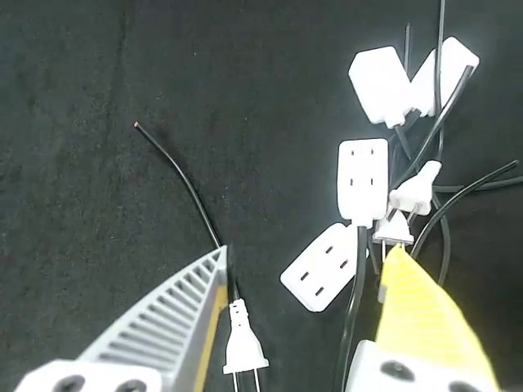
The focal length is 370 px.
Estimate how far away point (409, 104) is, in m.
0.25
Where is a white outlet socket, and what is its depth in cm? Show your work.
Location: (324, 269)
Edge pixels: (297, 297), (356, 235)
Span in the image = √((356 - 297)² + (297 - 235)²) = 86 px
Real span ≈ 5.1 cm
Distance from the camera = focal length × real span / span in the image = 370 × 5.1 / 86 = 21.9 cm
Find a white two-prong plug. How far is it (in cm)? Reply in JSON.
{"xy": [243, 353], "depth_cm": 20.3}
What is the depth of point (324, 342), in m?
0.22
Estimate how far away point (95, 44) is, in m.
0.26
